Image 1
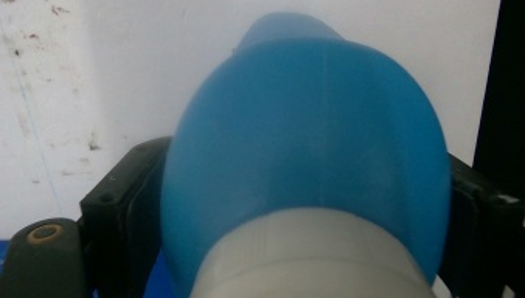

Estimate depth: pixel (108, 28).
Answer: 20.1 centimeters
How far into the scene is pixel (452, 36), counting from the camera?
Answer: 19.7 centimeters
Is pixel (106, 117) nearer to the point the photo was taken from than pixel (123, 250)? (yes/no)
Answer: no
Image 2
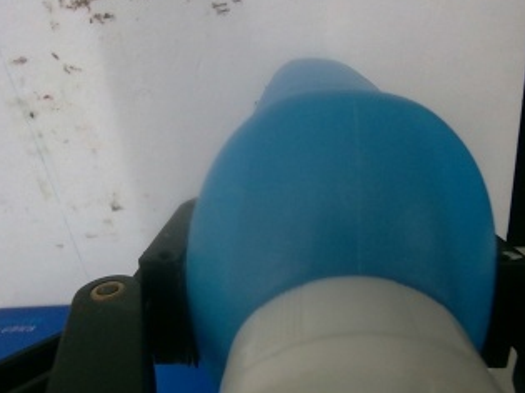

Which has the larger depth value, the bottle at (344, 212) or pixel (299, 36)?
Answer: pixel (299, 36)
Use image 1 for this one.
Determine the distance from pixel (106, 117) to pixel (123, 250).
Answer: 17.6 centimeters
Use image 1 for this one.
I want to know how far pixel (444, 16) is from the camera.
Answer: 19.3 centimeters
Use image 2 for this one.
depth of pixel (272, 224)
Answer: 6.6 centimeters
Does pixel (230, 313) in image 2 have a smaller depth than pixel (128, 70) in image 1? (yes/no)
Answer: yes
